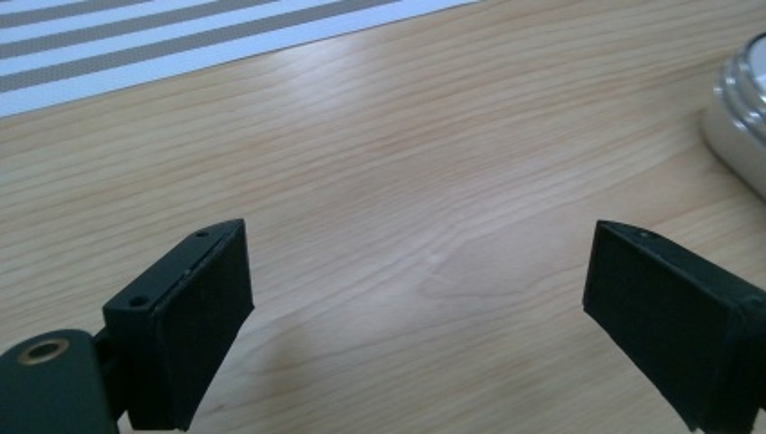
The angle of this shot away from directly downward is 29°.
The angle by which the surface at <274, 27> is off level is 0°.
